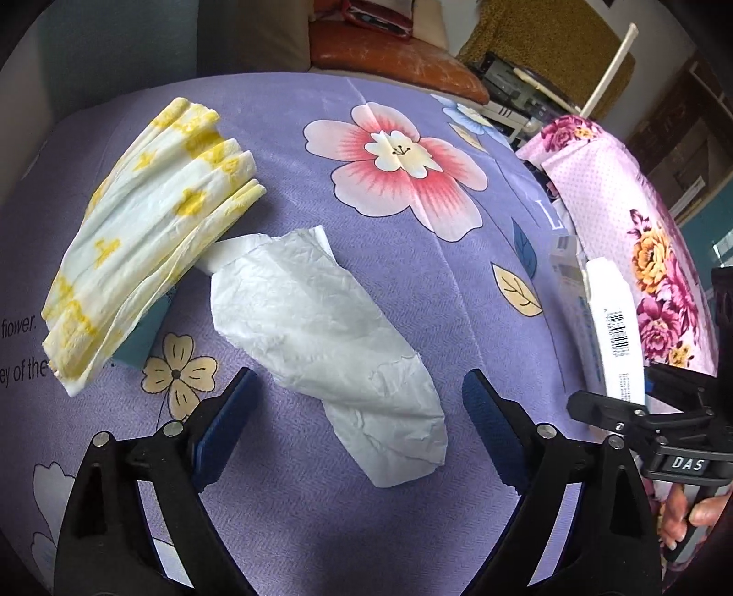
What distance separates the purple floral bedsheet near (367, 527) from the point at (183, 319)? Reply in plain English. Around 13.3 cm, point to point.
How much depth separates the point at (523, 505) from the purple floral bedsheet near (367, 527)? Reply in plain English. I'd say 5.6 cm.
Estimate the distance from the camera to the crumpled white tissue near (321, 330). Reply in plain English. 10.4 cm.
Would the point at (343, 430) be more than 25 cm from the camera in this shot? nope
From the camera, how far is the point at (447, 299)? Reply in plain English. Depth: 16.1 cm.
